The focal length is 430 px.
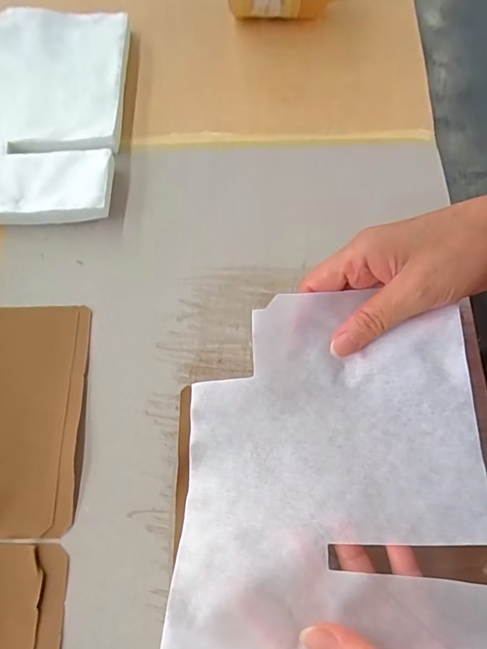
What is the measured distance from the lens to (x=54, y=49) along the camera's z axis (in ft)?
1.412

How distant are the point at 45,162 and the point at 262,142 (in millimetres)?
182

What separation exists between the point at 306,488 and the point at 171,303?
0.169 meters

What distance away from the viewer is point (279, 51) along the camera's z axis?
459mm

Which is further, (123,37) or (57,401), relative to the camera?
(123,37)

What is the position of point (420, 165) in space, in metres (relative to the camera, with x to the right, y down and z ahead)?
(0.148, -0.128, 0.401)

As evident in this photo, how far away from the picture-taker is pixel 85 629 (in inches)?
8.67

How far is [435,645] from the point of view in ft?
0.630

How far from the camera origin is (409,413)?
0.258 m

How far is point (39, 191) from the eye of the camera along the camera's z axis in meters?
0.358

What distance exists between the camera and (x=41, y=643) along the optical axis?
0.213 m

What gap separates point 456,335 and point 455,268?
0.124 ft

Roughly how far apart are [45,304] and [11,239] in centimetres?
7.0

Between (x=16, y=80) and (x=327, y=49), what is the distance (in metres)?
0.281

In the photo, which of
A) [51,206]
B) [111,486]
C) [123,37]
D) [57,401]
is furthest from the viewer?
[123,37]

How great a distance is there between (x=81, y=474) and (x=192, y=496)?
3.06 inches

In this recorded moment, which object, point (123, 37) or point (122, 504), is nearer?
point (122, 504)

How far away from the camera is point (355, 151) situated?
1.324ft

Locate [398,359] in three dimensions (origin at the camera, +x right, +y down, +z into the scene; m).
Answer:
(0.095, 0.025, 0.266)

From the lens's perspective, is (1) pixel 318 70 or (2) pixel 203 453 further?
(1) pixel 318 70

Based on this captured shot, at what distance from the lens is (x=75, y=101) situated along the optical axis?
40.7cm

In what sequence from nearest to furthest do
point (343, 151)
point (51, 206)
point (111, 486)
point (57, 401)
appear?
point (111, 486) → point (57, 401) → point (51, 206) → point (343, 151)

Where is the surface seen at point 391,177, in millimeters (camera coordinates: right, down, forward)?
(126, -120, 403)
